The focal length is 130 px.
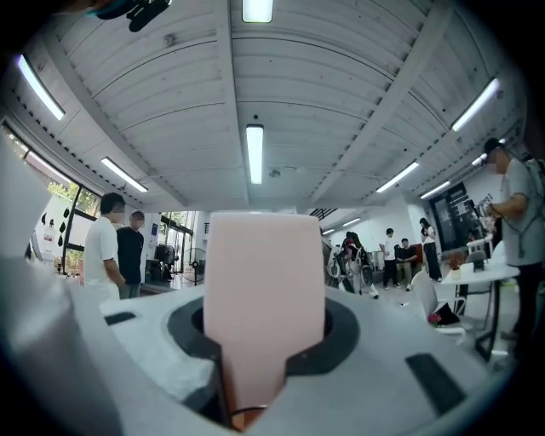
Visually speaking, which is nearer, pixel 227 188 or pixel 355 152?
pixel 355 152

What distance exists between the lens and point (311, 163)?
7.705 ft

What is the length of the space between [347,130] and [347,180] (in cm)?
151.6

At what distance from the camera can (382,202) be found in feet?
11.79

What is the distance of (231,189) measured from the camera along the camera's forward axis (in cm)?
314.0

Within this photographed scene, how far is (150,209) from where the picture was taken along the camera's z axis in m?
3.44

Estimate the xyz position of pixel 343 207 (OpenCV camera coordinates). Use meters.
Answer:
(2.494, -0.330, 3.704)

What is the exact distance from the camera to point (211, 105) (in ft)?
3.92

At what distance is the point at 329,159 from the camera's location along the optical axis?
2212mm

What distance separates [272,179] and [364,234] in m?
4.45

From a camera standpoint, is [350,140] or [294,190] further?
[294,190]

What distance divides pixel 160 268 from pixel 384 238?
8.18 metres

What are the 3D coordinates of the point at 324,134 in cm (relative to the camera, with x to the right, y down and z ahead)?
(91.5, -128.6, 169.1)

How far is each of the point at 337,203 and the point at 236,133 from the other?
353.4cm

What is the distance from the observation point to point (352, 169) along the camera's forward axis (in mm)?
2431

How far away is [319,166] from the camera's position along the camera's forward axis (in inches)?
94.96

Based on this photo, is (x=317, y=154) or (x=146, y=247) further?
(x=146, y=247)

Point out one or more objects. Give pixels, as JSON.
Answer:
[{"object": "pink folder", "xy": [264, 298]}]
